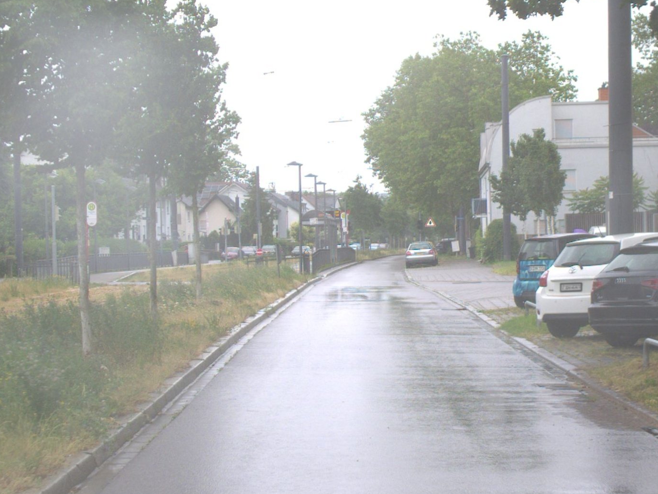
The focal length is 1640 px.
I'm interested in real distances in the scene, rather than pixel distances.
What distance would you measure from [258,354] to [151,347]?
3.94 metres

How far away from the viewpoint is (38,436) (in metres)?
10.6

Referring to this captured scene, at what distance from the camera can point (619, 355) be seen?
2098 centimetres

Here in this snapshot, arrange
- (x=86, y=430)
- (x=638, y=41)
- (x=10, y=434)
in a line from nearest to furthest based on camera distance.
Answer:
1. (x=10, y=434)
2. (x=86, y=430)
3. (x=638, y=41)

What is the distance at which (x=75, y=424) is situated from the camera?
37.8 feet

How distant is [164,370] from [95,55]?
3334 millimetres

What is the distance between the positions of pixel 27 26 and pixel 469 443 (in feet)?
22.8

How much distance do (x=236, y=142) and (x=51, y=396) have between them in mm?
19463

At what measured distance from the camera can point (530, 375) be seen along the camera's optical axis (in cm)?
1870

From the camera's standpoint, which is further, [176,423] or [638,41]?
[638,41]

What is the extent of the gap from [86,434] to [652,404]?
19.7 feet

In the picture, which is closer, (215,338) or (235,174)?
(215,338)

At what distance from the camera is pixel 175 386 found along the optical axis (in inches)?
632

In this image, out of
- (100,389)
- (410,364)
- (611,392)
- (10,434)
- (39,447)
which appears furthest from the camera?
(410,364)

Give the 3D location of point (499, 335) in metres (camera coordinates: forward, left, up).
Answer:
(26.40, -2.76, -1.41)

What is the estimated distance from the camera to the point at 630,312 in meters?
21.1

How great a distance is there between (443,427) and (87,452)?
3746mm

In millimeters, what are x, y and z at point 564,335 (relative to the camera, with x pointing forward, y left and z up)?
(25426, -3666, -1366)

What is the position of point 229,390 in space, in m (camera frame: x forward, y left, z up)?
(16.90, 1.03, -1.47)

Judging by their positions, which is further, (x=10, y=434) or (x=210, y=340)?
(x=210, y=340)

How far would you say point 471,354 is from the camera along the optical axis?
2217 centimetres

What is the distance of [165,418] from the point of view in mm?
14007

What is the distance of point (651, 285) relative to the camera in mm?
21003
